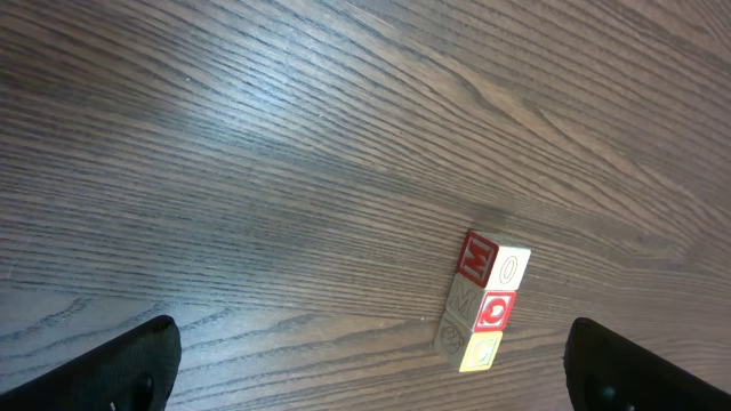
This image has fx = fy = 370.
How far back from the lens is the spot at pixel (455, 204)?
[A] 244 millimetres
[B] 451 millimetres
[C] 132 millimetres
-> A
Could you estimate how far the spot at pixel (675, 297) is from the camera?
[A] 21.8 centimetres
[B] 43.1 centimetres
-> B
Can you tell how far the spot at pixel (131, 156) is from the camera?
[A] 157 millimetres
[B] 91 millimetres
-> A
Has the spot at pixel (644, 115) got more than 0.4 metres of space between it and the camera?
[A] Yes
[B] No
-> B
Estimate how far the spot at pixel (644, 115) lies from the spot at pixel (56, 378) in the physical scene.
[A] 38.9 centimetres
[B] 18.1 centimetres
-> A
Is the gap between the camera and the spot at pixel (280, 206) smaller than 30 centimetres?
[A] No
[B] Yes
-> B
